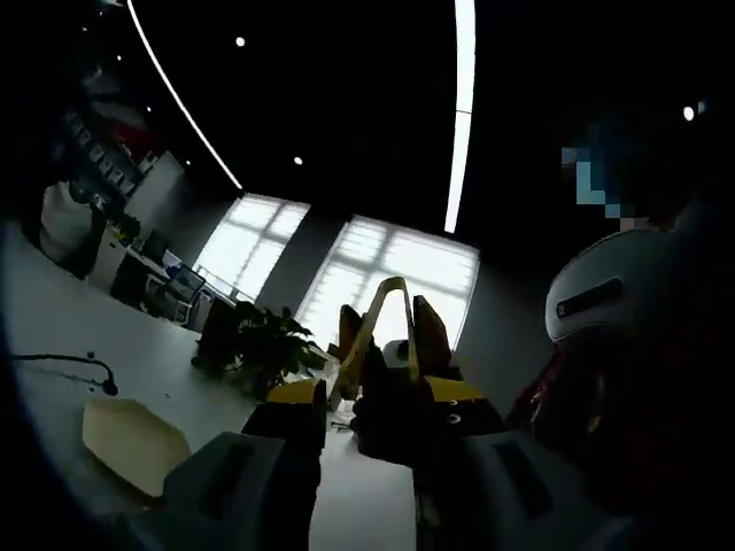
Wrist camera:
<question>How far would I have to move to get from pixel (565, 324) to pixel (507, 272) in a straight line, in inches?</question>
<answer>~104.6 inches</answer>
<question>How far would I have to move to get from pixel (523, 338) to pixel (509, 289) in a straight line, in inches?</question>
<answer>~21.7 inches</answer>
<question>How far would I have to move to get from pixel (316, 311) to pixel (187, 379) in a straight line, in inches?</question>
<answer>~83.6 inches</answer>
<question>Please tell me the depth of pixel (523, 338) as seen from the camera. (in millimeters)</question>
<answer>~2113 millimeters</answer>
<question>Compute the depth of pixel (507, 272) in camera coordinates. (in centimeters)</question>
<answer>~243.6 centimeters</answer>
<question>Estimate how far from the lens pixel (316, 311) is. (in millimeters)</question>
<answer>~2614 millimeters</answer>
